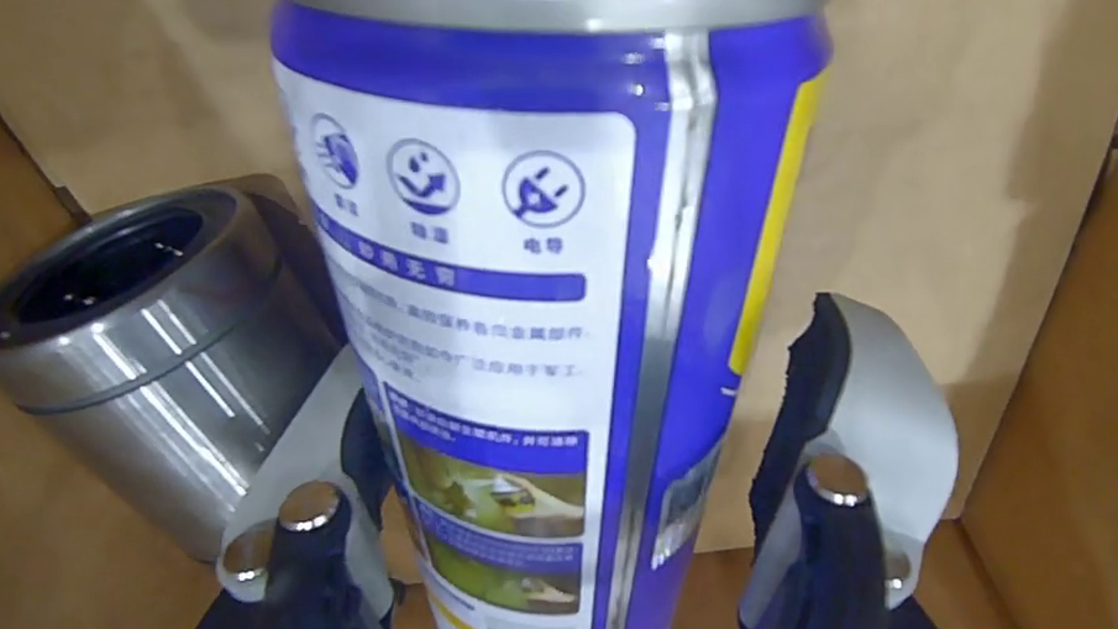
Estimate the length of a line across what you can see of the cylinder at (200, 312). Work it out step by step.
Physical size ≈ 4.8 cm
Opposite edges: (77, 455), (269, 234)
Size in the image = √((269 − 77)² + (455 − 234)²) = 293 px
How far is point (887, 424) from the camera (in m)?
0.086
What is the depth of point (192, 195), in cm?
11.1
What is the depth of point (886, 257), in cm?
13.3
